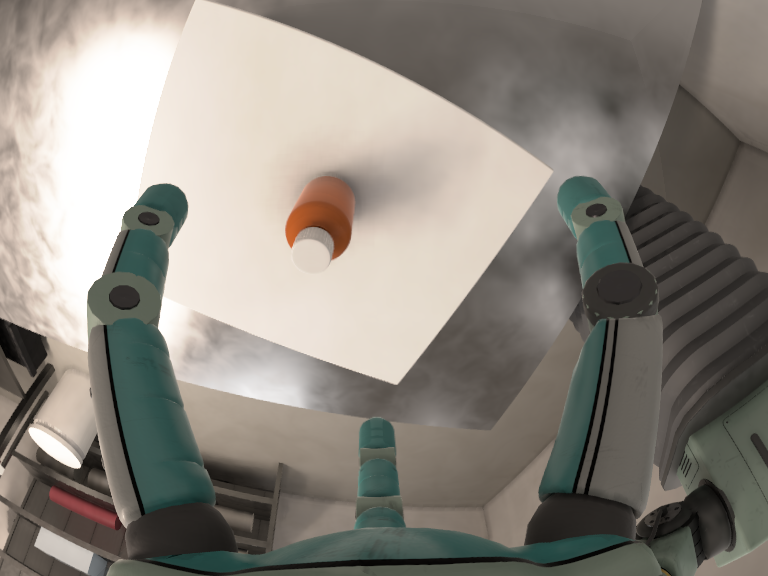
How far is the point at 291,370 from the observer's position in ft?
1.919

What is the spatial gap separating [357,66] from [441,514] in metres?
3.506

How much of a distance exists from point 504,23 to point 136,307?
428 millimetres

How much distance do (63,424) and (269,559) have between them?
2.658 metres

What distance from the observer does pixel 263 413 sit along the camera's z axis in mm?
2066

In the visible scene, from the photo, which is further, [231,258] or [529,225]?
[529,225]

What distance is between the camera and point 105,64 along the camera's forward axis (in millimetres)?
303

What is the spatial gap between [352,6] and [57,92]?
41.6 cm

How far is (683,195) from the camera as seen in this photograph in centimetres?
134.5

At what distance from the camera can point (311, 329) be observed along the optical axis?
357 millimetres

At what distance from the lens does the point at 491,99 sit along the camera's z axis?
0.365 metres

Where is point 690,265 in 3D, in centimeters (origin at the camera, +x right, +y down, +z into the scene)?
(50.6, -3.7, 45.5)

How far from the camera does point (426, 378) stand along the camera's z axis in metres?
0.604

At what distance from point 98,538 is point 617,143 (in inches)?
136.92

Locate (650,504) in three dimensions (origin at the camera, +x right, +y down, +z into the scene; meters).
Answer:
(1.442, 1.172, 1.362)

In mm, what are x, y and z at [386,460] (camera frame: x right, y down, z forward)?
(1, 76, 150)

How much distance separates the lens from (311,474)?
250.1 cm

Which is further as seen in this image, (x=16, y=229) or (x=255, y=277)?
(x=16, y=229)

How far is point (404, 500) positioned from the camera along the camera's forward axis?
280.9 centimetres

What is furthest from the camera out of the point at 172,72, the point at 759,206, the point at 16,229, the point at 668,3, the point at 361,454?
the point at 759,206

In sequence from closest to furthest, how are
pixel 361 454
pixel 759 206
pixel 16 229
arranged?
pixel 361 454
pixel 16 229
pixel 759 206

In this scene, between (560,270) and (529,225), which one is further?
(560,270)

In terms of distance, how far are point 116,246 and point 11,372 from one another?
9.021ft
